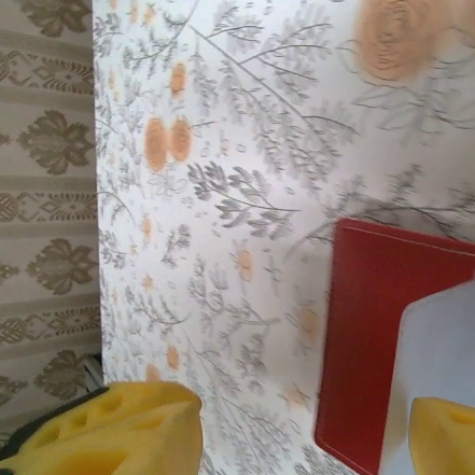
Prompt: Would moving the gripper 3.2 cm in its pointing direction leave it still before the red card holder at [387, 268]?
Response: yes

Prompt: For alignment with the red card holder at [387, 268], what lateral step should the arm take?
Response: right: 3.3 cm

